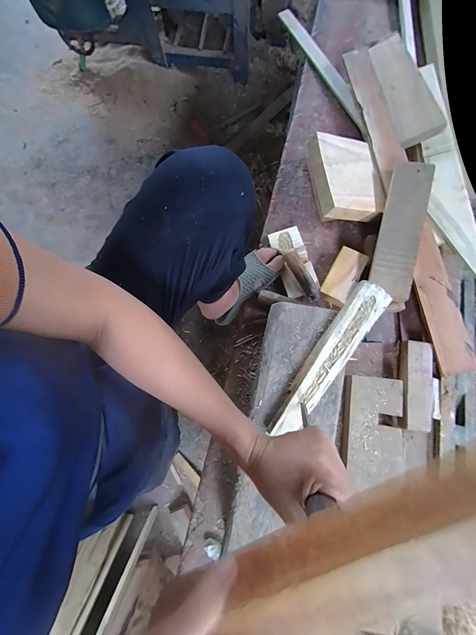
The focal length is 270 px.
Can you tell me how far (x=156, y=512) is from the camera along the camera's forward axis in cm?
109.9

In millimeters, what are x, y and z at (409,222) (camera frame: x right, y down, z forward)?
(372, -204, 580)

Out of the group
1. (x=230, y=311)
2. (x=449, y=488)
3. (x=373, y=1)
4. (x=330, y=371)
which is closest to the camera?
(x=449, y=488)

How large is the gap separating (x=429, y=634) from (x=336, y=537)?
0.604m

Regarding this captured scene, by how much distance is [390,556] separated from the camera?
143mm

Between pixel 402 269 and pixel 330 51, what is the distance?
2.617 ft

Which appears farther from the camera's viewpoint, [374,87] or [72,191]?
[72,191]

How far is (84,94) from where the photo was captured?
1.531 meters

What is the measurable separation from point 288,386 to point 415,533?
12.69 inches

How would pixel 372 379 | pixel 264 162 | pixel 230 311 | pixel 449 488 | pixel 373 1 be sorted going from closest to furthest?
pixel 449 488
pixel 372 379
pixel 230 311
pixel 373 1
pixel 264 162

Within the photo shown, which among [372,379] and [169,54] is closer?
[372,379]

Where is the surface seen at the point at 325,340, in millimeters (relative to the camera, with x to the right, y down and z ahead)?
(151, 40, 464)

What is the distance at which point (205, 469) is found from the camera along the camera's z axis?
574 mm

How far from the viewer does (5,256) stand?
0.153 metres

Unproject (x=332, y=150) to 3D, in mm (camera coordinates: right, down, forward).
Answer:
(223, -392, 629)

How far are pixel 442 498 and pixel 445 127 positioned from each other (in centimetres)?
85.3

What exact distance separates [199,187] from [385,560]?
304mm

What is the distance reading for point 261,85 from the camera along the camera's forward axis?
1.506 meters

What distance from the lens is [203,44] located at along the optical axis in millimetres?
1488

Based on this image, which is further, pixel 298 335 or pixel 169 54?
pixel 169 54

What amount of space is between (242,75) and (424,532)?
1.958 meters

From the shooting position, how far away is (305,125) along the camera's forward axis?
2.513 ft

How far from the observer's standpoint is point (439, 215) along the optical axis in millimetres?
594
